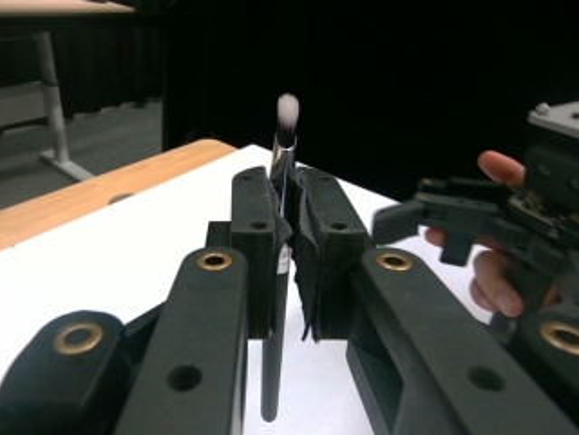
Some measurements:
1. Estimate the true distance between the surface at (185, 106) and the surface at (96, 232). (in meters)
Best guess: 1.152 meters.
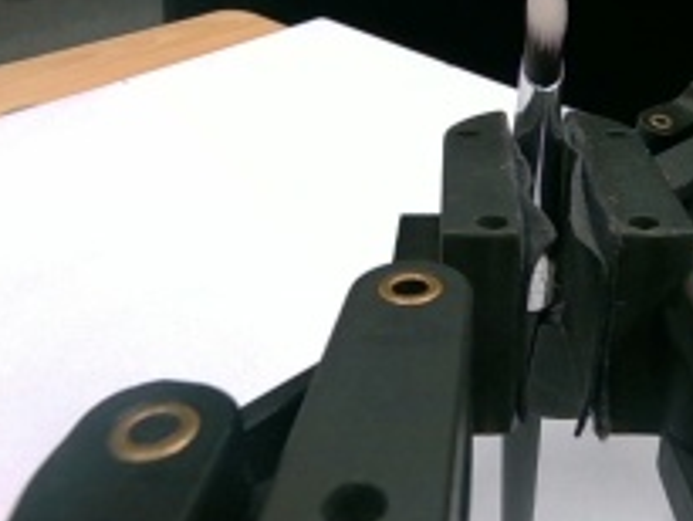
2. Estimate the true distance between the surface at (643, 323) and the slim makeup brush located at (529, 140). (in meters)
Best guess: 0.037 meters.
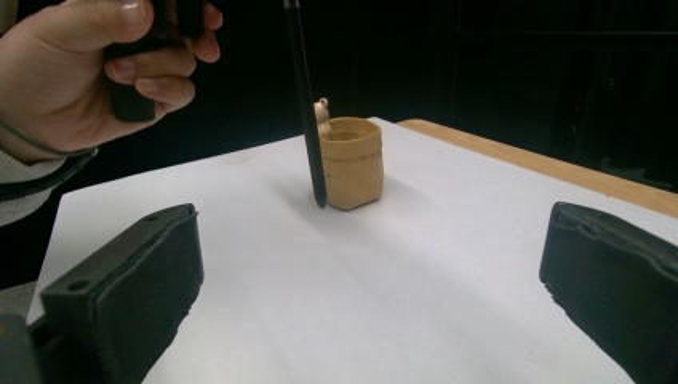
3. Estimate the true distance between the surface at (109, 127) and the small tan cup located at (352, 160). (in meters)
Best guess: 0.198 meters.
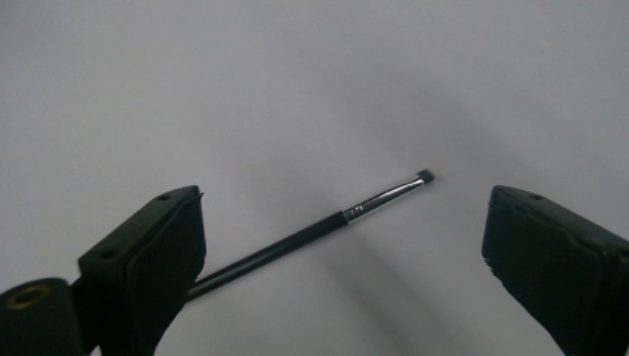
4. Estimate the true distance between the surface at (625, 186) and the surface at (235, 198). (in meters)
Best guess: 0.189 meters.
